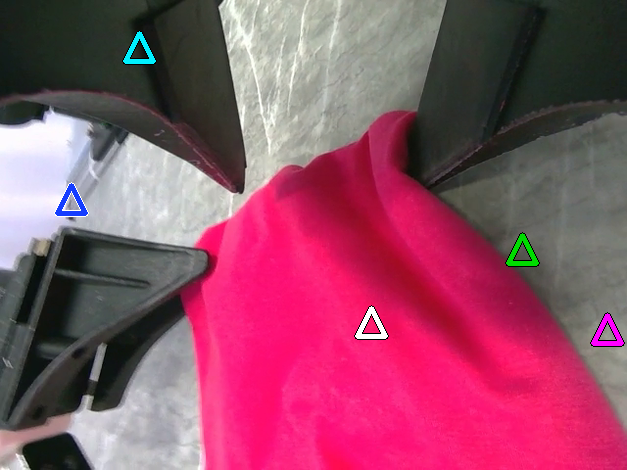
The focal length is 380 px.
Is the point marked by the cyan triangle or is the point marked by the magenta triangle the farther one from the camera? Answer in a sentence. The point marked by the magenta triangle is further.
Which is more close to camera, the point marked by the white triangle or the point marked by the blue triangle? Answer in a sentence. It looks like the point marked by the white triangle is nearer.
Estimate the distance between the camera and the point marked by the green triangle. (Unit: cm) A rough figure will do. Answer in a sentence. The point marked by the green triangle sits about 12 centimetres away.
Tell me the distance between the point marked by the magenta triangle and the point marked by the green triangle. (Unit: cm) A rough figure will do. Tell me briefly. Looks like 3 centimetres.
